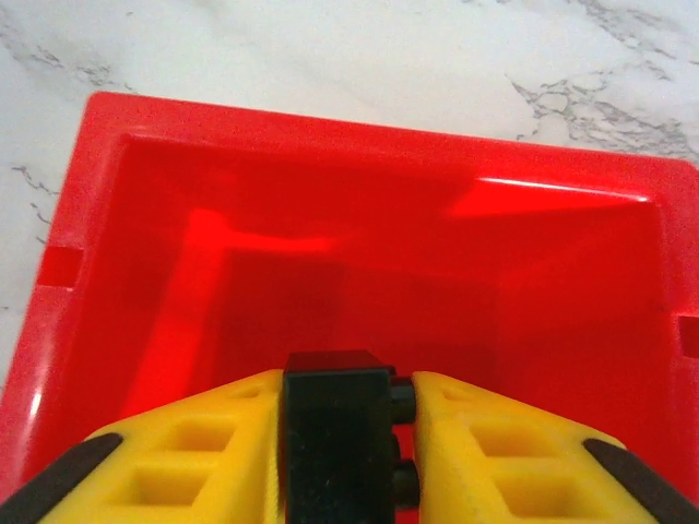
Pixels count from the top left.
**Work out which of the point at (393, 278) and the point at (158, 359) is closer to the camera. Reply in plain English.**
The point at (158, 359) is closer.

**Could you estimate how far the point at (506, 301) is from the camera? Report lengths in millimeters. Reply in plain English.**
Roughly 140 mm from the viewpoint.

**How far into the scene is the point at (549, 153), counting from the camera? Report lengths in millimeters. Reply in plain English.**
82 mm, roughly.

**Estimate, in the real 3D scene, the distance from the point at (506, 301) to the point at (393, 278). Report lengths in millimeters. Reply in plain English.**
The distance is about 38 mm.

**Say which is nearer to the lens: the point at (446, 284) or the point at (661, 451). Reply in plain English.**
Closer: the point at (661, 451)

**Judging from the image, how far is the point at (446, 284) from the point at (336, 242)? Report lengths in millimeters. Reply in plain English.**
It's about 43 mm.

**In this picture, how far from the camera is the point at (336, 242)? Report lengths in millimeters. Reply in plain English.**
The camera is 127 mm from the point at (336, 242).

